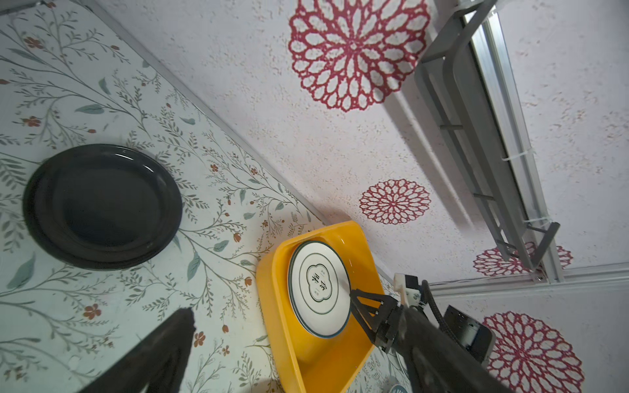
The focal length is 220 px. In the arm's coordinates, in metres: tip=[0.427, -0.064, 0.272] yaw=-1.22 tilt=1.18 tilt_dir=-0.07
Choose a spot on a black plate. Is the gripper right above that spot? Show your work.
Black plate: pixel (101, 206)
Going straight down, the gripper lands at: (132, 331)
Error right in the image ≈ -0.074 m
Error up in the image ≈ 0.122 m
Image right, in the arm's axes = (cos(yaw), sin(yaw)) = (cos(-1.22), sin(-1.22)) = (0.344, -0.939)
Image up, in the arm's axes = (-sin(yaw), cos(yaw)) = (0.939, 0.344)
Move = error right × image right + error up × image up = -0.074 × (0.344, -0.939) + 0.122 × (0.939, 0.344) = (0.089, 0.111) m
New position = tip + move = (0.427, -0.064) + (0.089, 0.111) = (0.516, 0.047) m
Distance to move = √(0.089² + 0.111²) = 0.142 m
Lined up (within 0.02 m)? 0.142 ≥ 0.02, so no
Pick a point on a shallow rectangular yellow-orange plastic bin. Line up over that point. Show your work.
Shallow rectangular yellow-orange plastic bin: pixel (319, 364)
Going straight down, the gripper lands at: (132, 331)
Error right in the image ≈ 0.321 m
Error up in the image ≈ -0.052 m
Image right, in the arm's axes = (cos(yaw), sin(yaw)) = (cos(-1.22), sin(-1.22)) = (0.344, -0.939)
Image up, in the arm's axes = (-sin(yaw), cos(yaw)) = (0.939, 0.344)
Move = error right × image right + error up × image up = 0.321 × (0.344, -0.939) + (-0.052) × (0.939, 0.344) = (0.062, -0.319) m
New position = tip + move = (0.427, -0.064) + (0.062, -0.319) = (0.489, -0.383) m
Distance to move = √(0.062² + (-0.319)²) = 0.325 m
Already lined up (within 0.02 m)? 0.325 ≥ 0.02, so no
